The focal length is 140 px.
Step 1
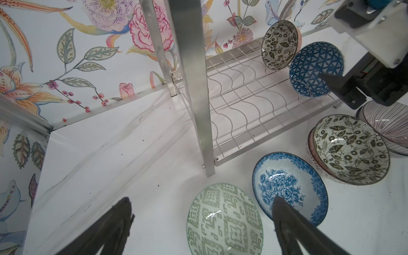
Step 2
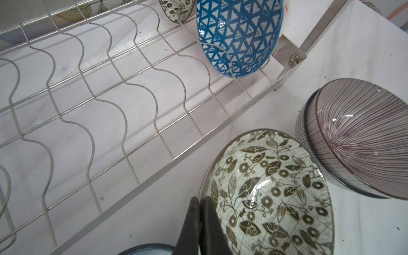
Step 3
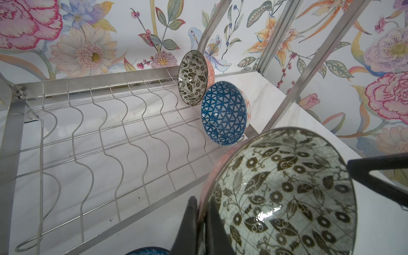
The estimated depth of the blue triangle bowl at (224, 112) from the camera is 29 cm.
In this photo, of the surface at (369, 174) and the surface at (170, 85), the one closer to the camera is the surface at (369, 174).
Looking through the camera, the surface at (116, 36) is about 35 cm away.
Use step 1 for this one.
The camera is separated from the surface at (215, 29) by 47 cm.
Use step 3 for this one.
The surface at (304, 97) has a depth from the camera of 58 cm.
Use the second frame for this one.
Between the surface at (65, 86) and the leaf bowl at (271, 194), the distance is 30 cm.
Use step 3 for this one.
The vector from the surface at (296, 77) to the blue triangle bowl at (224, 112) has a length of 48 cm.
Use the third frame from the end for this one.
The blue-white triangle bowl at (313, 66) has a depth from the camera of 35 cm.
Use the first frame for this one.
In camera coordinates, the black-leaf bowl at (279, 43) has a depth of 44 cm.
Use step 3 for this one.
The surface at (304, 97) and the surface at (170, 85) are 53 cm apart.
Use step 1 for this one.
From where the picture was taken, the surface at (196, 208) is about 26 cm away.
